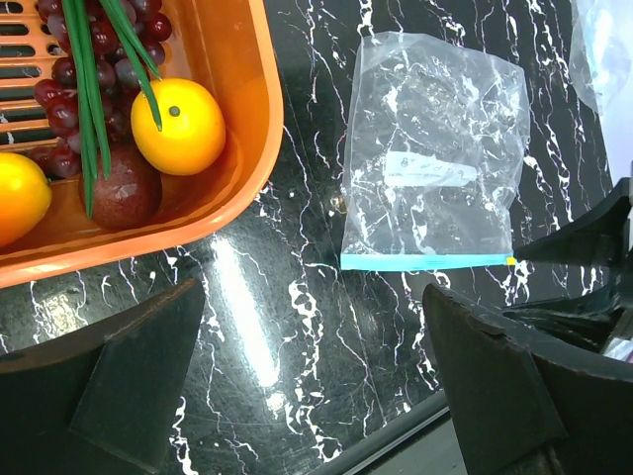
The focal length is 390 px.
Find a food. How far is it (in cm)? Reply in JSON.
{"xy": [190, 142], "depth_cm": 25.2}
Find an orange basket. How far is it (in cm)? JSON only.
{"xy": [219, 48], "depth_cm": 27.2}
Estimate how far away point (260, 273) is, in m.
0.39
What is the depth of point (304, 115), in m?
0.41
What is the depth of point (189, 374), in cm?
36.1
